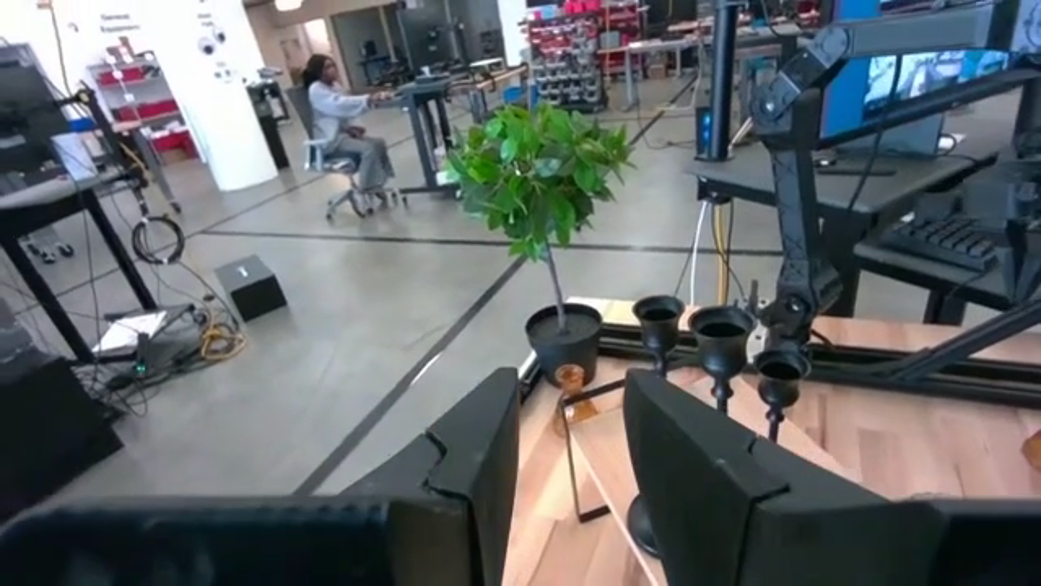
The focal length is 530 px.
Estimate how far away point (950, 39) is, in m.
0.49
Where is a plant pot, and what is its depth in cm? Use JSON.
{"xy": [561, 349], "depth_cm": 78.2}
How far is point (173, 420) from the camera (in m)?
2.42
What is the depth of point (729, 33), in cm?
113.4
